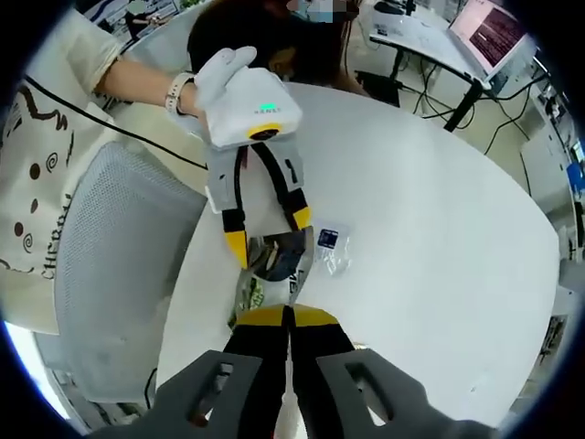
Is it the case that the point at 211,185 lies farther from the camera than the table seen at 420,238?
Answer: No.
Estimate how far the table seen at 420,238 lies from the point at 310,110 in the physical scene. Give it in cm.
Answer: 27.0 centimetres.
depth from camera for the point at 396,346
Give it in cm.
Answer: 18.6 centimetres.
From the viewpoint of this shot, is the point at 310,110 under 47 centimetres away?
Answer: Yes.
